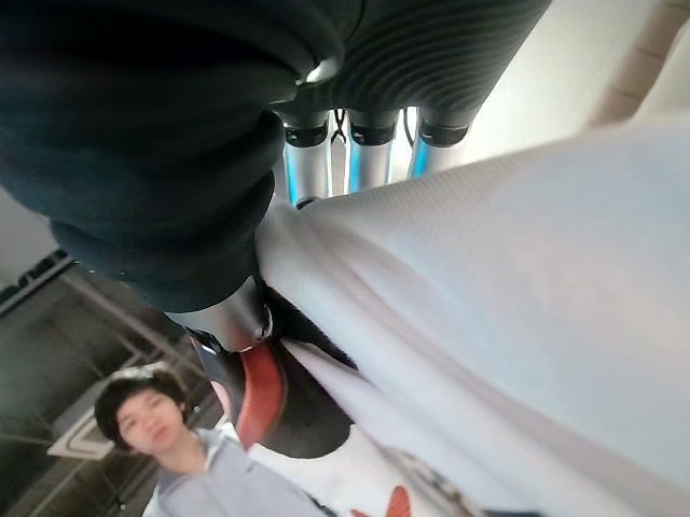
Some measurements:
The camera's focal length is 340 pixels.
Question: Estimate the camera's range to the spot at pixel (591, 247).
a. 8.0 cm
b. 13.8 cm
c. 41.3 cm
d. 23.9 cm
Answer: a

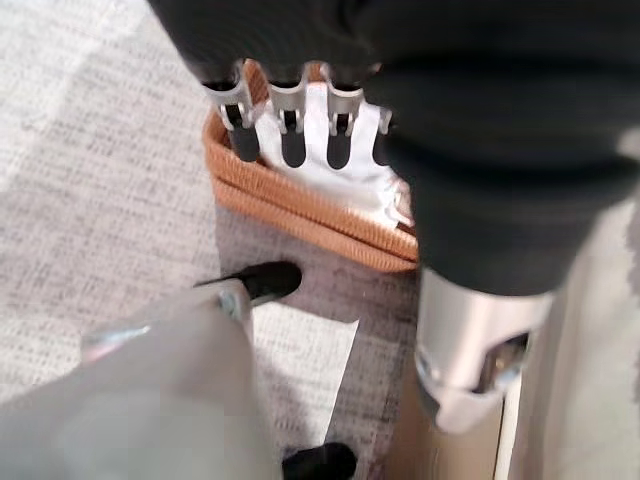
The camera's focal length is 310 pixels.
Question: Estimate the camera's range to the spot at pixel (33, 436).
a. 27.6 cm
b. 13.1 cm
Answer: b

